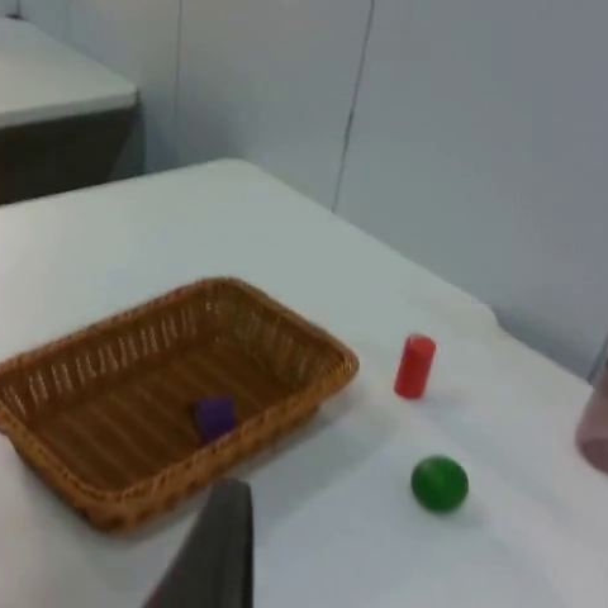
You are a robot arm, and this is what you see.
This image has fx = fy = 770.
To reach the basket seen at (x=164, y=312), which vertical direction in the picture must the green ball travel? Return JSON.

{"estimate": "up"}

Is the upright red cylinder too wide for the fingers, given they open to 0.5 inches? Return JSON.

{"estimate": true}

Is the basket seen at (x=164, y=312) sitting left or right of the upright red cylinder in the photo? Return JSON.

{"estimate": "left"}

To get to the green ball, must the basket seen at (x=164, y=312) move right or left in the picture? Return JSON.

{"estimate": "right"}

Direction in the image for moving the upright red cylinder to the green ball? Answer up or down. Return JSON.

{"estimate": "down"}

